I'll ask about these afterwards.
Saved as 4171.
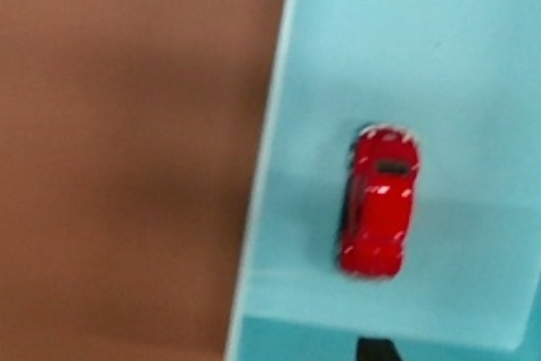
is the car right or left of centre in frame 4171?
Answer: right
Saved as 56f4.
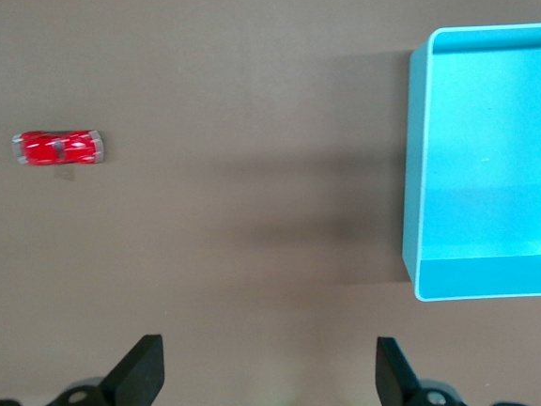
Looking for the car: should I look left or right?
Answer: left
